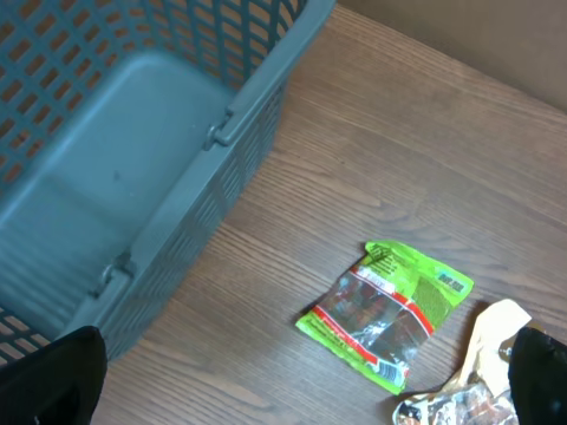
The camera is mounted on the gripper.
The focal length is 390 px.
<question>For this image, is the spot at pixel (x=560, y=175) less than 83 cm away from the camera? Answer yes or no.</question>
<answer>Yes.</answer>
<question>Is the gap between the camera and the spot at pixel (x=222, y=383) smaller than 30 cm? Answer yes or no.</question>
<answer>No.</answer>
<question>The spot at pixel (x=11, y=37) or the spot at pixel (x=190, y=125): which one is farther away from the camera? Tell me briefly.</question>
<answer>Farther: the spot at pixel (x=190, y=125)</answer>
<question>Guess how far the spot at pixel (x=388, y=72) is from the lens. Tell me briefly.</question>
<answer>55.3 cm.</answer>
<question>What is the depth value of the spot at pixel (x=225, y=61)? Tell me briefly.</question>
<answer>Maybe 46.2 cm.</answer>
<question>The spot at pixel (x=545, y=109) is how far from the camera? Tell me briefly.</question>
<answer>Approximately 54.0 cm.</answer>
